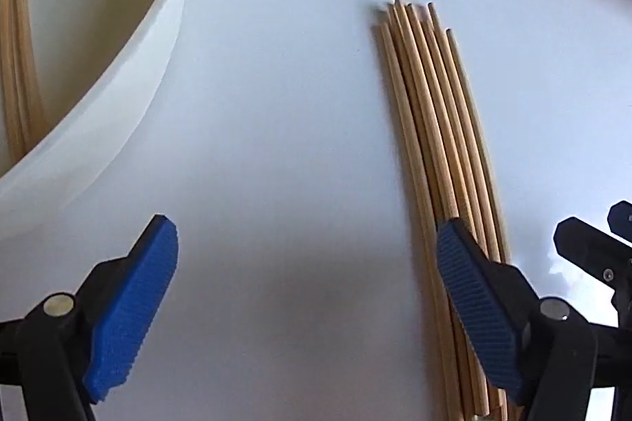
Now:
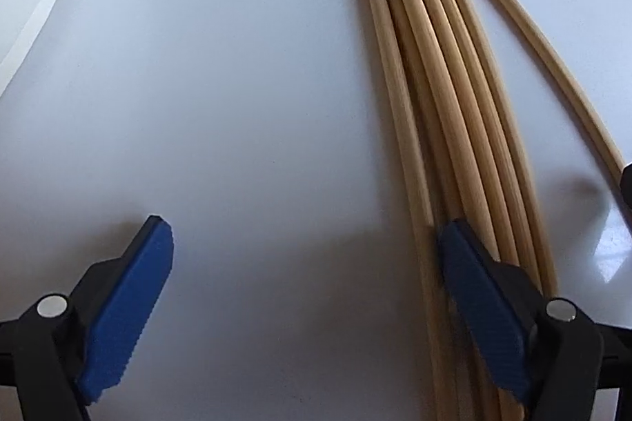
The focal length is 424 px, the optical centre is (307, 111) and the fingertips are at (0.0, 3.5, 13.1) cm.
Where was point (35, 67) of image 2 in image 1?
[145, 128]
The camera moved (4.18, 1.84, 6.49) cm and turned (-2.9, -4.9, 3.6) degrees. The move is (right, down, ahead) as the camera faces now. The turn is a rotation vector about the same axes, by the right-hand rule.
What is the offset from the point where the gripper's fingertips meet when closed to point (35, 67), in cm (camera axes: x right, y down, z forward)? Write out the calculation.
In image 1: (145, 128)
Lens distortion: too large to triangulate
Estimated depth ≈ 14.0 cm
Right of the camera ≈ -10.6 cm
Down from the camera ≈ -1.7 cm
Offset = (right, down, depth) − fingertips = (-10.6, -1.7, 14.0) − (0.0, 3.5, 13.1) = (-10.6, -5.2, 0.9) cm
Between the fingers? no
